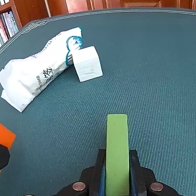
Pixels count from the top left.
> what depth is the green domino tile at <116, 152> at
0.103m
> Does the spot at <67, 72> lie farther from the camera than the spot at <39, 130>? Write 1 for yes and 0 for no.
1
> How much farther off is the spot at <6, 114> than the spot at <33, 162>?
0.059m
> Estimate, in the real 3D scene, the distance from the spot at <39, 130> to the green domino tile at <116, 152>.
0.102m
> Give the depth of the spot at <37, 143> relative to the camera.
0.160m
